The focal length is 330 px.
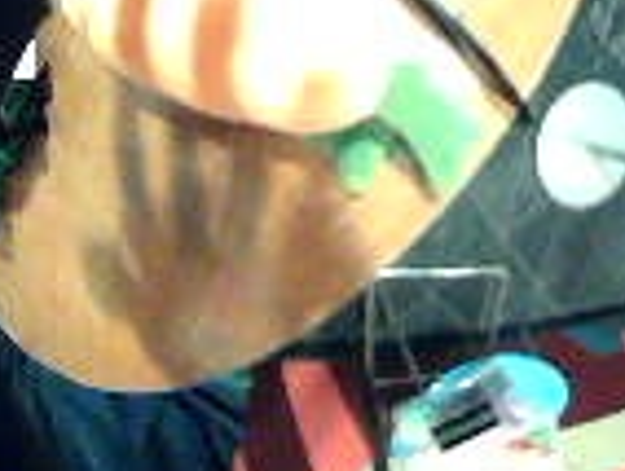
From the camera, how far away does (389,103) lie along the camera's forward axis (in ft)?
0.50

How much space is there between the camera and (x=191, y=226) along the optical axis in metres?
0.20

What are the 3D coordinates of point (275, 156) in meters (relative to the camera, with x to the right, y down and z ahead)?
(-0.021, -0.040, 0.179)

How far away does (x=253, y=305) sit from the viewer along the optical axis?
21.4cm

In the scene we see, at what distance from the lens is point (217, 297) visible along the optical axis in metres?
0.21

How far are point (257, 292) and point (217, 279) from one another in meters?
0.03

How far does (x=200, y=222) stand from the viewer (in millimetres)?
194

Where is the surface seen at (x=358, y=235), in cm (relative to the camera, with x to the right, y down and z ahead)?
(2.5, 0.0, 18.6)

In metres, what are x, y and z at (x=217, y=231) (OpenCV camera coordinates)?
(-0.054, -0.001, 0.197)

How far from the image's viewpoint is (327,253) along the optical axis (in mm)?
195

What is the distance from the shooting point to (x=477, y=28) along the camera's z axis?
0.13 m

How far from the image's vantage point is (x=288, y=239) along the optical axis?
195 millimetres

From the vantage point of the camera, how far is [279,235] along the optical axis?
194 millimetres

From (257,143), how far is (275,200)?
3.1 cm

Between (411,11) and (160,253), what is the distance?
7.69 inches

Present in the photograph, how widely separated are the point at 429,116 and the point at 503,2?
79 millimetres
